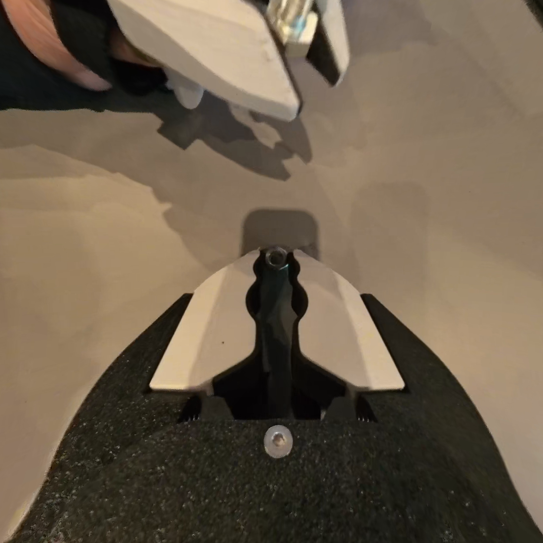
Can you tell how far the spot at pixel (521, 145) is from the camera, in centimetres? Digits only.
19.1
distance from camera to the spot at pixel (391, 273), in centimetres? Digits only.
15.6
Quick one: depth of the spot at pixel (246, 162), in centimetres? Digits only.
16.5
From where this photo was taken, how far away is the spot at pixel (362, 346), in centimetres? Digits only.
7.2
